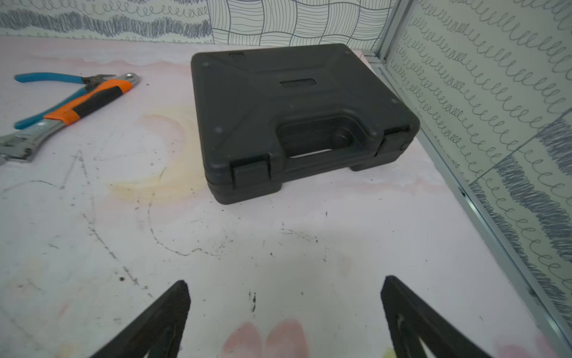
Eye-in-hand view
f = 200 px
How wide should I open the fingers to get around the case in centimeters? Use a full sentence. The true width of the case is 22 centimetres.
How far back from the lens is the case in centimeters? Use a full sentence. The case has a depth from the camera of 20 centimetres.
Estimate the distance between the camera and the wrench. [centimeters] Use a full sentence. The image puts the wrench at a depth of 26 centimetres.
Order the table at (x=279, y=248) and the pliers by distance to the camera: which is closest? Use a full sentence. Looking at the table and the pliers, what sits nearer the lens is the table.
Between the wrench at (x=83, y=104) and the case at (x=296, y=117), how far is it in centimeters? Use a full sentence. The segment joining the case and the wrench has a length of 28 centimetres.
